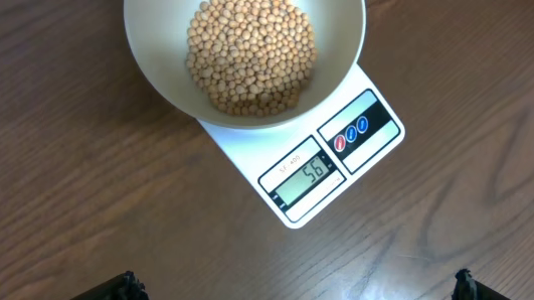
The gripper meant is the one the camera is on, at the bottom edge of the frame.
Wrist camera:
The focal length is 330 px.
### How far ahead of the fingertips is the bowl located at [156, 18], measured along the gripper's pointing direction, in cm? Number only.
20.7

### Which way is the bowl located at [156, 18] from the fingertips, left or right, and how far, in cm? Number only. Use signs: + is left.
11.1

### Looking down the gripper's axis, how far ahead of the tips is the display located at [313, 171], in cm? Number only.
21.2

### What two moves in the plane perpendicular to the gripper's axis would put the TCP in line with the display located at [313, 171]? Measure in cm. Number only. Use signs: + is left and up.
-1.2, -5.6

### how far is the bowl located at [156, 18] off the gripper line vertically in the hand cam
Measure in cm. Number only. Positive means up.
7.5

